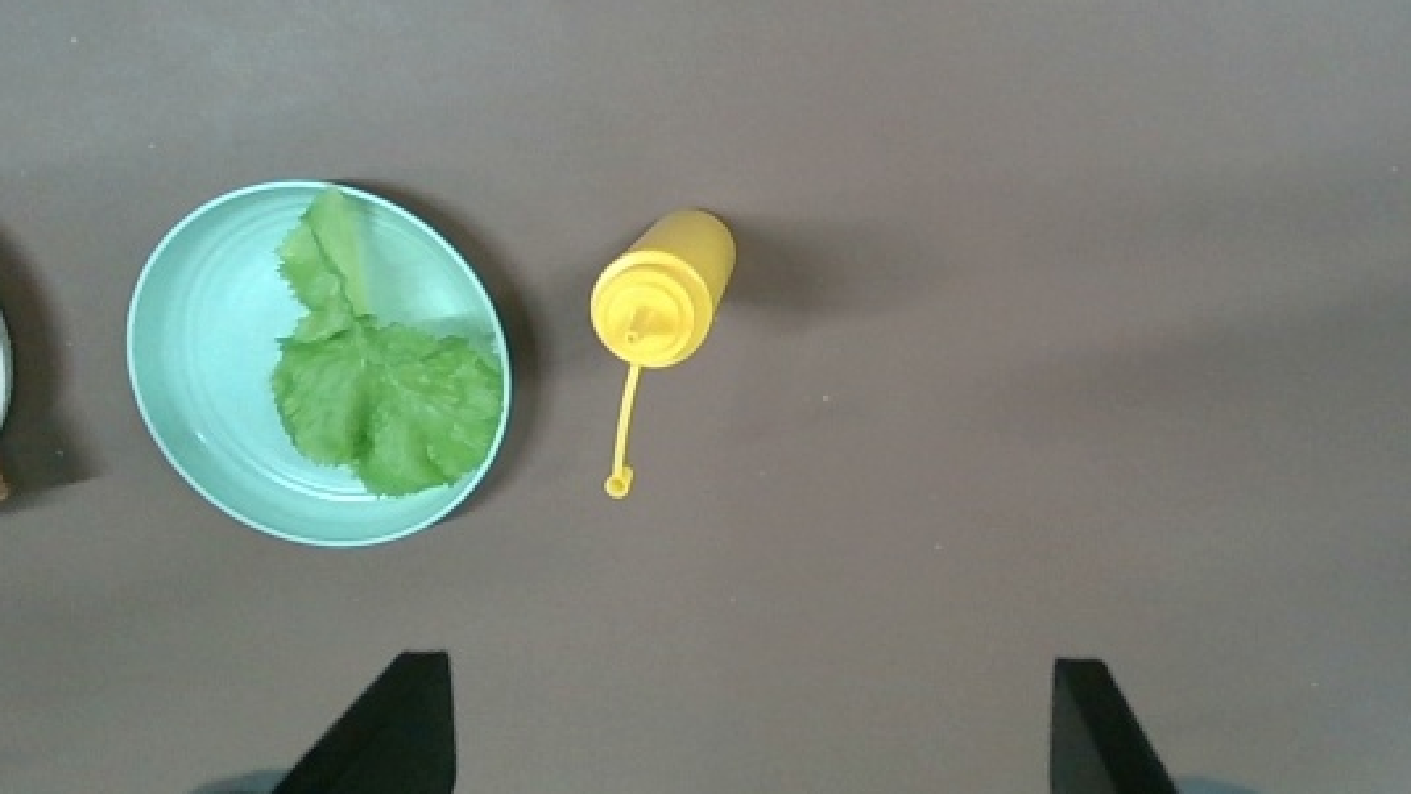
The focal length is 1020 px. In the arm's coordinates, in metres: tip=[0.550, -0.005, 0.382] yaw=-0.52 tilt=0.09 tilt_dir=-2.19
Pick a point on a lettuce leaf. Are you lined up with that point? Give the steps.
Lettuce leaf: pixel (386, 399)
Going straight down, the gripper lands at: (808, 272)
Error right in the picture ≈ -0.225 m
Error up in the picture ≈ -0.064 m
Picture right, in the arm's axes = (cos(yaw), sin(yaw)) = (cos(-0.52), sin(-0.52)) = (0.868, -0.497)
Picture up, in the arm's axes = (-sin(yaw), cos(yaw)) = (0.497, 0.868)
Move = error right × picture right + error up × picture up = -0.225 × (0.868, -0.497) + (-0.064) × (0.497, 0.868) = (-0.227, 0.056) m
New position = tip + move = (0.550, -0.005) + (-0.227, 0.056) = (0.323, 0.051) m
Length of the move = √((-0.227)² + 0.056²) = 0.234 m
Lined up (within 0.02 m)? 0.234 ≥ 0.02, so no
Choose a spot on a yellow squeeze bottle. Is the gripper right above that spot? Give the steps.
Yellow squeeze bottle: pixel (655, 299)
Going straight down, the gripper lands at: (808, 272)
Error right in the picture ≈ -0.056 m
Error up in the picture ≈ 0.015 m, after correcting for the viewing angle (in raw pixels, the point is below the landing spot)
Picture right, in the arm's axes = (cos(yaw), sin(yaw)) = (cos(-0.52), sin(-0.52)) = (0.868, -0.497)
Picture up, in the arm's axes = (-sin(yaw), cos(yaw)) = (0.497, 0.868)
Move = error right × picture right + error up × picture up = -0.056 × (0.868, -0.497) + 0.015 × (0.497, 0.868) = (-0.041, 0.041) m
New position = tip + move = (0.550, -0.005) + (-0.041, 0.041) = (0.509, 0.036) m
Length of the move = √((-0.041)² + 0.041²) = 0.058 m
Lined up (within 0.02 m)? 0.058 ≥ 0.02, so no
